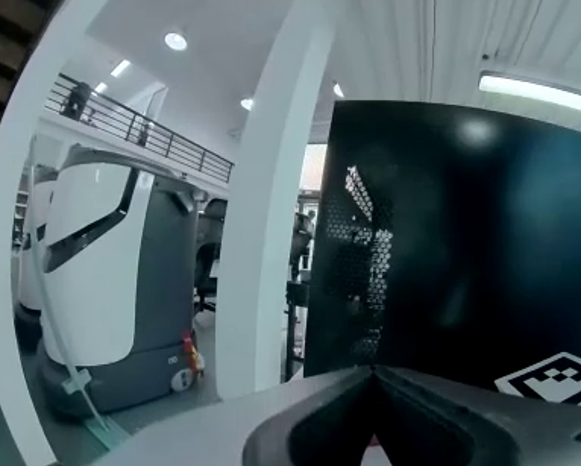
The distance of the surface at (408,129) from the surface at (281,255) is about 0.964 m.
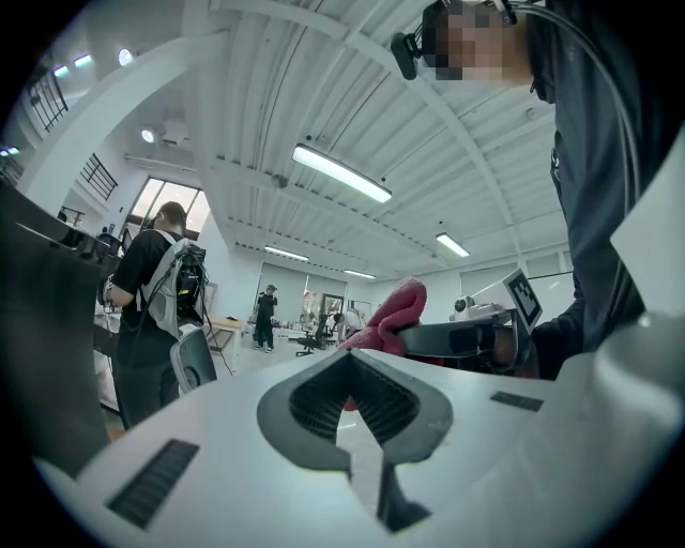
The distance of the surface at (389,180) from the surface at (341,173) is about 0.787 m.
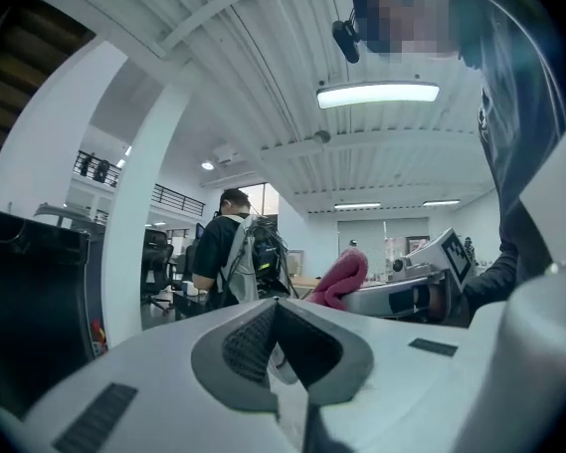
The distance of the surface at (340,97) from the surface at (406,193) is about 3.502 m.
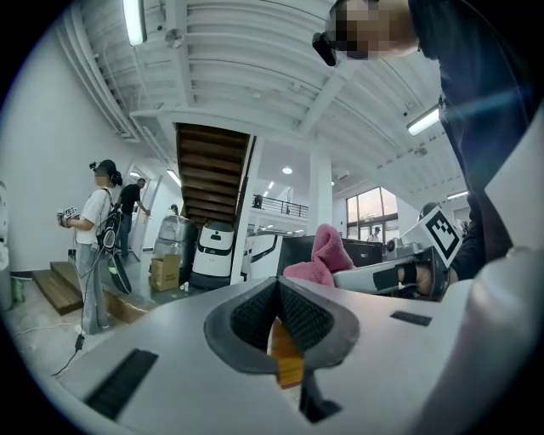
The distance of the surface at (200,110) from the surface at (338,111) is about 1.929 m.
